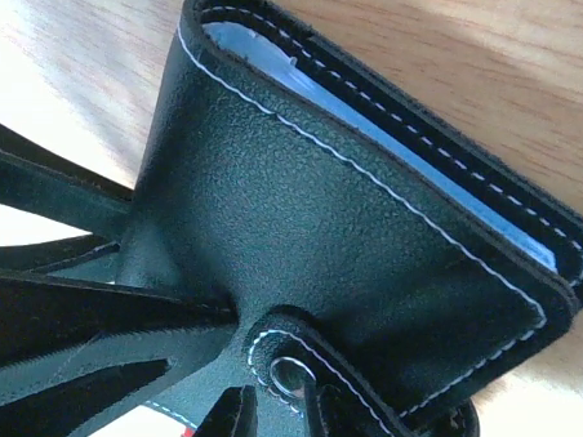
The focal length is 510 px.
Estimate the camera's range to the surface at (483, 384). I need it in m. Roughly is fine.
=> about 0.07 metres
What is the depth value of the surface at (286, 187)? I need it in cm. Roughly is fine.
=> about 8 centimetres
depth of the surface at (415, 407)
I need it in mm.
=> about 82 millimetres
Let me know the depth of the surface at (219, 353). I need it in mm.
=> about 109 millimetres
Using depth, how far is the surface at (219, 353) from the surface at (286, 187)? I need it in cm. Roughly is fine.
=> about 5 centimetres
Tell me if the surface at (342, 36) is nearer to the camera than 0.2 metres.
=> yes
